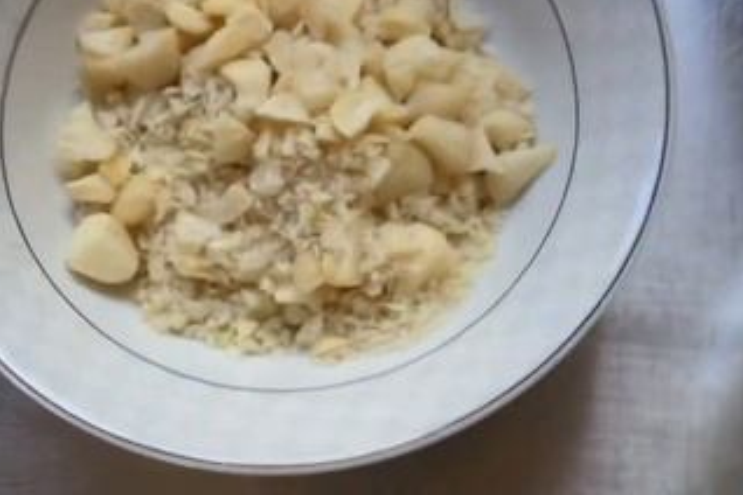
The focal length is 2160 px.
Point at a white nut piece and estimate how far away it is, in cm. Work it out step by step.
Position in the image: (139, 64)
Endpoints: (89, 80), (176, 52)
Size in the image = √((176 - 89)² + (80 - 52)²) = 91 px
Physical size ≈ 2.6 cm
Distance from the camera = focal length · physical size / size in the image = 2160 · 2.6 / 91 = 61.7 cm
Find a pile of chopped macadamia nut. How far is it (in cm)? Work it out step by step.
Position in the image: (293, 131)
Endpoints: (82, 57), (508, 206)
Size in the image = √((508 - 82)² + (206 - 57)²) = 451 px
Physical size ≈ 12.9 cm
Distance from the camera = focal length · physical size / size in the image = 2160 · 12.9 / 451 = 61.8 cm
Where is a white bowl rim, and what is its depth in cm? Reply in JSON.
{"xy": [634, 243], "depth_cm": 58.6}
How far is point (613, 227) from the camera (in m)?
0.593
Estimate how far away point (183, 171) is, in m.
0.619
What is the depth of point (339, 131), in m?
0.604
